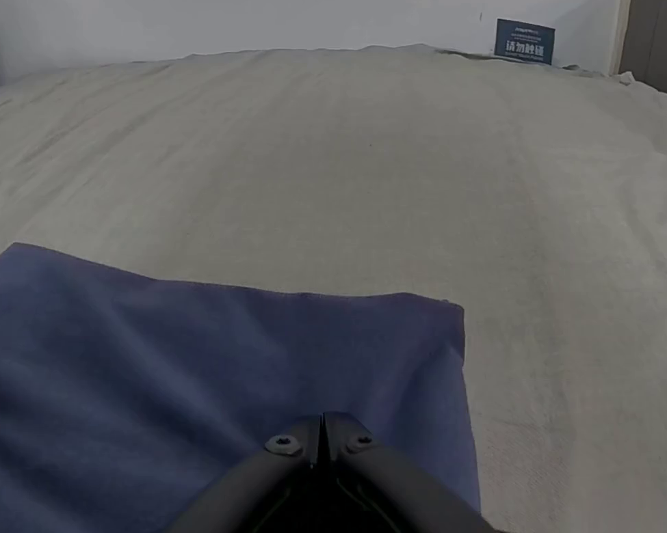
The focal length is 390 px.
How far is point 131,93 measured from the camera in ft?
1.685

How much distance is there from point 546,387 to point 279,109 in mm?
366

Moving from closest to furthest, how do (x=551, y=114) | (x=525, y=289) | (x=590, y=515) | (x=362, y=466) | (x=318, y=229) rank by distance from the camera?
(x=362, y=466)
(x=590, y=515)
(x=525, y=289)
(x=318, y=229)
(x=551, y=114)

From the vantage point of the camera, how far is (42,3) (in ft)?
2.883

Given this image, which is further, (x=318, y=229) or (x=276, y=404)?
(x=318, y=229)

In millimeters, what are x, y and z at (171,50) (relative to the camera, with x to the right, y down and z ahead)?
(-493, -653, 993)

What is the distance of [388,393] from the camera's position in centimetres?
12.5

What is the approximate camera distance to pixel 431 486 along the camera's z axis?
0.226ft

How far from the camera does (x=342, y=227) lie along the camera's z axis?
0.226 meters

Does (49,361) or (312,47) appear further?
(312,47)

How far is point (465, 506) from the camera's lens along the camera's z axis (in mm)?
62

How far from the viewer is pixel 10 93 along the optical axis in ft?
2.506

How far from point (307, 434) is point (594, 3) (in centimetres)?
128.2

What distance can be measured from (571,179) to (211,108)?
0.377 m

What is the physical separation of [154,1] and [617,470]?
1.337 metres

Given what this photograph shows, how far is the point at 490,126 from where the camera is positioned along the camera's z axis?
35.9 cm

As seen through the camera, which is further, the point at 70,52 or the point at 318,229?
the point at 70,52

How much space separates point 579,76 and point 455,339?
0.865m

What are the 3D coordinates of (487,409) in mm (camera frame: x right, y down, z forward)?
(59, 55, 136)

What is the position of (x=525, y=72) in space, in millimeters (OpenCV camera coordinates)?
(384, -382, 651)

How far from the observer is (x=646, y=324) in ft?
0.528

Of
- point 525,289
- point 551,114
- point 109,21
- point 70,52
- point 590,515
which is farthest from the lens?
point 70,52

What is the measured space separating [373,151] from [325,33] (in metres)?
0.841
